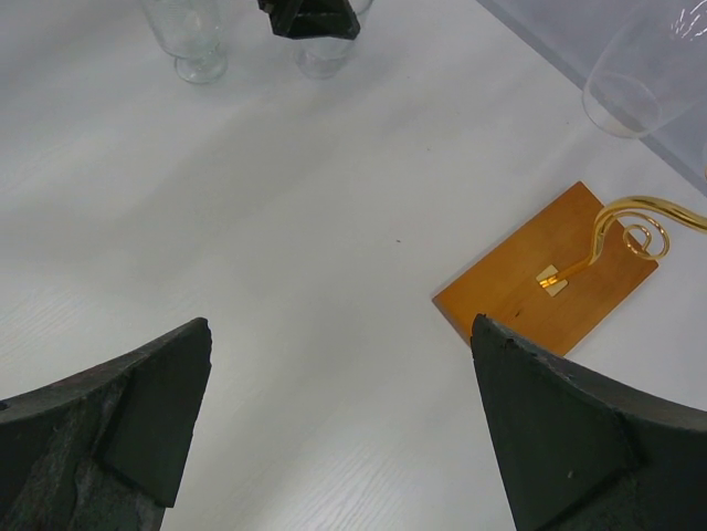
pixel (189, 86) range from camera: 18.6in.
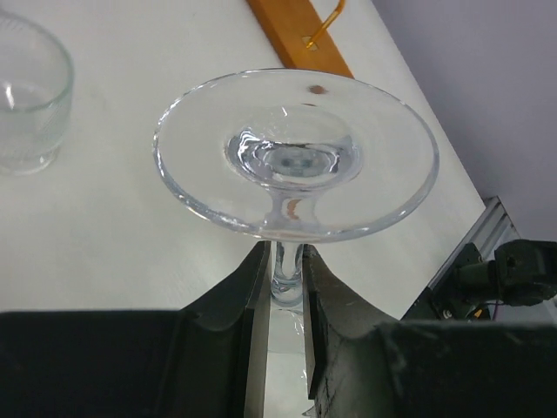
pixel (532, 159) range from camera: 27.4in.
